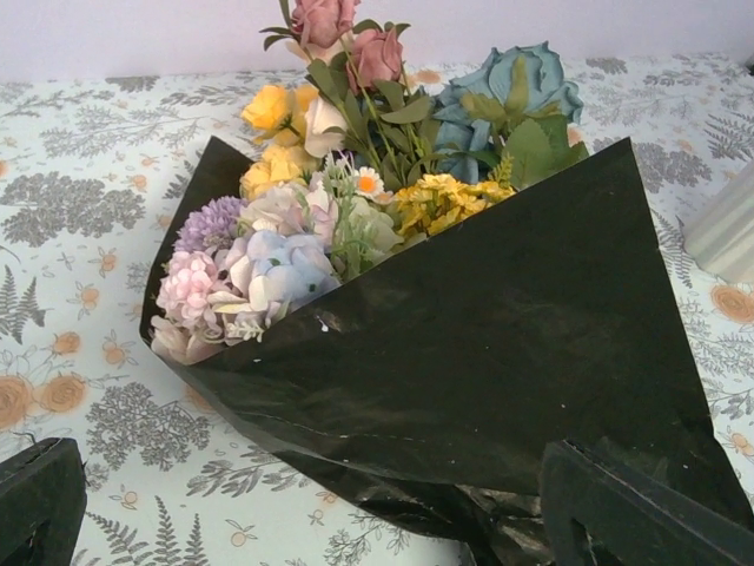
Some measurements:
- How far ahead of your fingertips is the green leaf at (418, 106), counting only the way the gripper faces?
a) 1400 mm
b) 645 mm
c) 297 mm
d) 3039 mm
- c)
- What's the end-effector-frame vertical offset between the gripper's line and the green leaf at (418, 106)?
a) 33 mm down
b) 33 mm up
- b)
